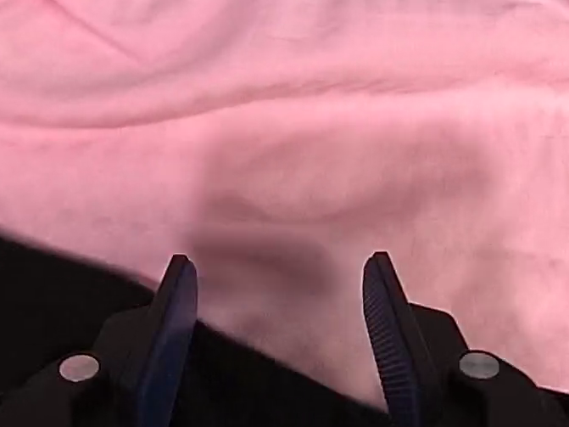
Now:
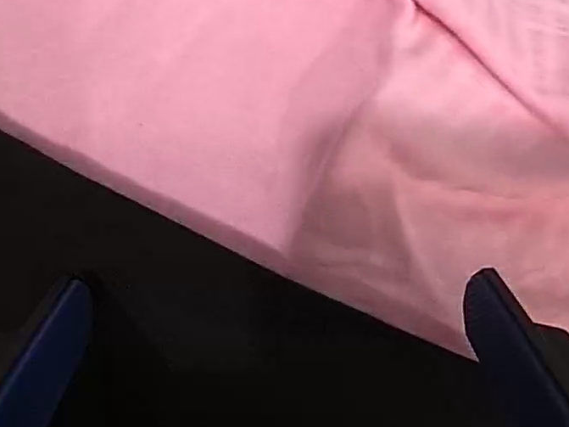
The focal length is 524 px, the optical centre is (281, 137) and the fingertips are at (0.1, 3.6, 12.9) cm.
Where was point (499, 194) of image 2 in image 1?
[53, 123]
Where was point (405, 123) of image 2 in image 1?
out of view
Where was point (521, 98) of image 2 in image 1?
[101, 34]
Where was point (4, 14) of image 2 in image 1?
out of view
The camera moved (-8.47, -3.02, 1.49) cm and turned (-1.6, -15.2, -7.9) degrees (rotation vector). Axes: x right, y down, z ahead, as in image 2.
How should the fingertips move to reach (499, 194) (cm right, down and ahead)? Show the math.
Match in image 1: (53, 123)
Lens distortion: too large to triangulate
Depth ≈ 13.7 cm
Right of the camera ≈ 6.1 cm
Down from the camera ≈ 1.6 cm
From the fingertips = (right, down, depth) - fingertips = (6.1, 1.6, 13.7) - (0.1, 3.6, 12.9) = (6.0, -2.0, 0.8) cm
Between the fingers? no
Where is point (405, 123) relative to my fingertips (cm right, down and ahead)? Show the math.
Match in image 1: out of view, so can't triangulate
Depth ≈ 14.0 cm
Right of the camera = (x - centre x) * depth / focal length = (405 - 281) * 14.0 / 524 = 3.3 cm
Down from the camera = (y - centre y) * depth / focal length = (123 - 137) * 14.0 / 524 = -0.4 cm
From the fingertips = (right, down, depth) - fingertips = (3.3, -0.4, 14.0) - (0.1, 3.6, 12.9) = (3.2, -4.0, 1.1) cm
Between the fingers? no
